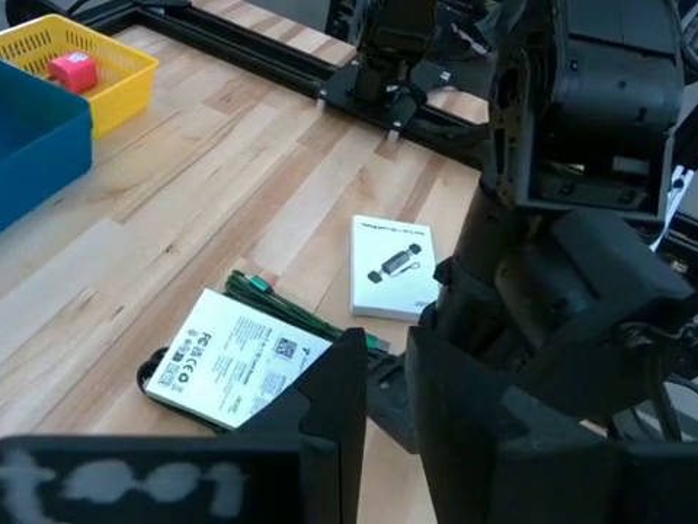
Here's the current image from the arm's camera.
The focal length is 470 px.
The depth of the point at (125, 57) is 54.2 cm.
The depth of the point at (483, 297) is 24.9 cm.
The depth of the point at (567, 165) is 21.4 cm.
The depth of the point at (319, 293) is 44.0 cm.
